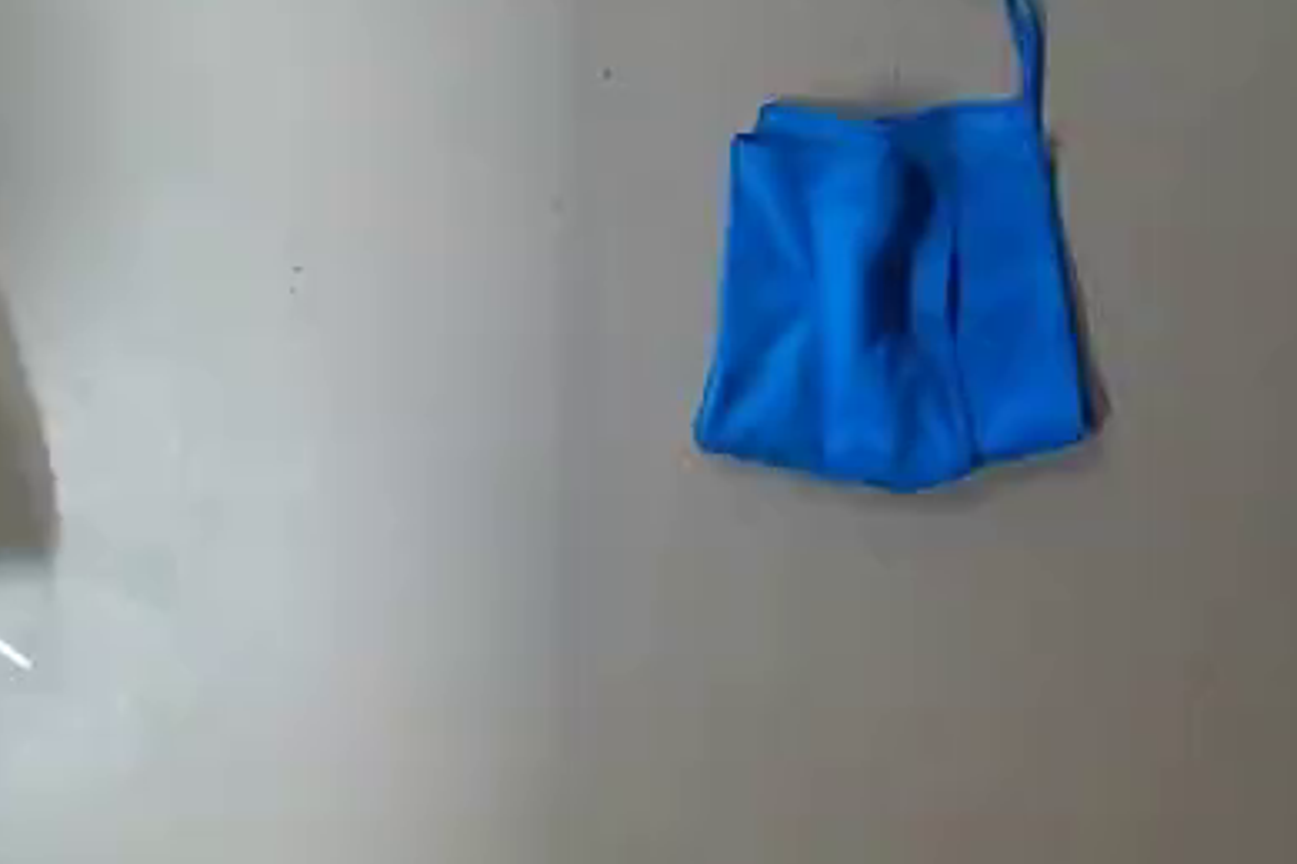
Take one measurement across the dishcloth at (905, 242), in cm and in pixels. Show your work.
True size: about 14.2 cm
Endpoints: (722, 268), (1062, 221)
Size in pixels = sqrt((1062 - 722)^2 + (268 - 221)^2) = 343 px
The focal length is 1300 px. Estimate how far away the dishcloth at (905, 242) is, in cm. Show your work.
Distance = focal length * true size / size in pixels = 1300 * 14.2 / 343 = 53.8 cm
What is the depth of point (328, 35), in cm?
52.0
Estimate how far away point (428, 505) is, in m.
0.57
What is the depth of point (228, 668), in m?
0.59
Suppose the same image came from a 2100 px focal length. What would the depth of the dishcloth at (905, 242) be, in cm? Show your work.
Distance = focal length * true size / size in pixels = 2100 * 14.2 / 343 = 86.9 cm
